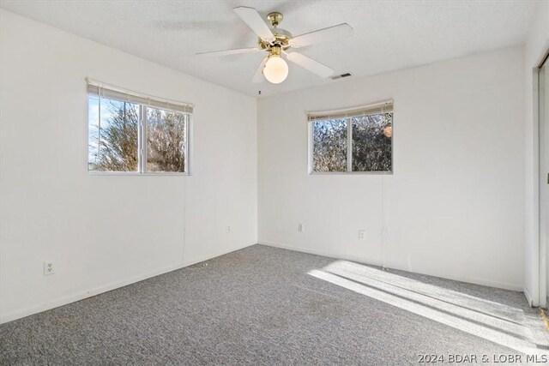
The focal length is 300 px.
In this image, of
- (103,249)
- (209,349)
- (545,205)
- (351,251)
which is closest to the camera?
(209,349)

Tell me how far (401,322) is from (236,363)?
1.29 metres

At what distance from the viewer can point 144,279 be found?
3.29m

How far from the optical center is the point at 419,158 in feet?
11.4

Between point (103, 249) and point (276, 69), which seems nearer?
point (276, 69)

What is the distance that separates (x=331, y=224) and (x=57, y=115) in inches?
130

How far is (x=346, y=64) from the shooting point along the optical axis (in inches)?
134

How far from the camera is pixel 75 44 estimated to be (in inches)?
107

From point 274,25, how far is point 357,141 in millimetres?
2071

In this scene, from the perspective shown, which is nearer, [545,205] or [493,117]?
[545,205]

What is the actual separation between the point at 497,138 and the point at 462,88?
624 mm

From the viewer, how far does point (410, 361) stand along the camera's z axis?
1.85 m

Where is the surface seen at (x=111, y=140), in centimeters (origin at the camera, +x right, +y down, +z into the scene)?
(-166, -43, 306)

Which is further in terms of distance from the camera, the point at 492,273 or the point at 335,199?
the point at 335,199

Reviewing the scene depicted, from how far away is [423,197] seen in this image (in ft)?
11.3

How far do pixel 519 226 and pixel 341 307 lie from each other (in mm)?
1927

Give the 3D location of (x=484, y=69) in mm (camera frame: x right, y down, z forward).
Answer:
(2126, -1156, 3062)

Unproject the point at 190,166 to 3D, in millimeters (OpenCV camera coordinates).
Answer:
(-1068, -206, 3818)

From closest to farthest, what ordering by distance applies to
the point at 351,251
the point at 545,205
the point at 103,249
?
1. the point at 545,205
2. the point at 103,249
3. the point at 351,251

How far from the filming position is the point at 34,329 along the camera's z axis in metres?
2.21

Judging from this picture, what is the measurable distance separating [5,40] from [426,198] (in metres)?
4.14

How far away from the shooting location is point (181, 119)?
3.78m

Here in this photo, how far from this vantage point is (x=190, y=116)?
12.5 feet
